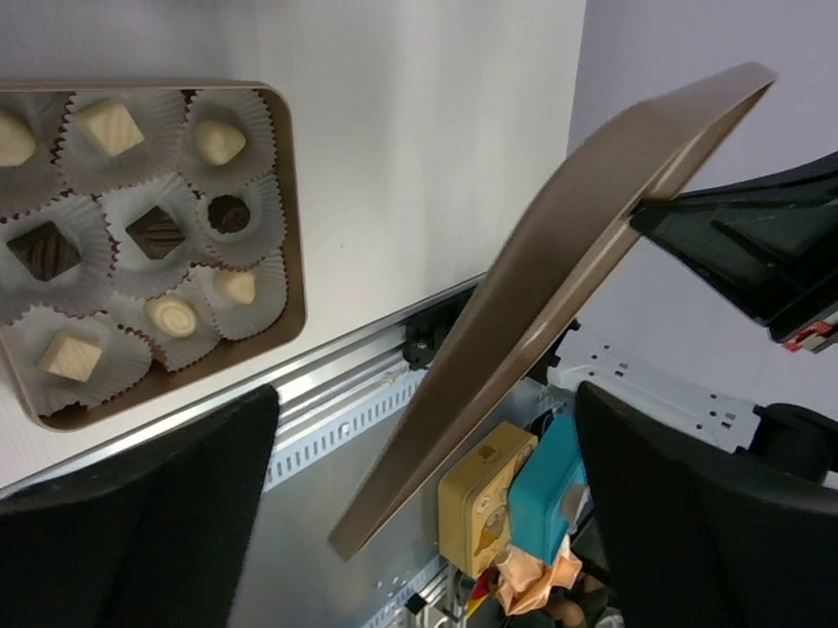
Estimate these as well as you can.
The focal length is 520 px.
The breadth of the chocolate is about 3 cm.
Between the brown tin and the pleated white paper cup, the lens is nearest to the pleated white paper cup.
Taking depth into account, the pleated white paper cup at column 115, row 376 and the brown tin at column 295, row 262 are 14 cm apart.
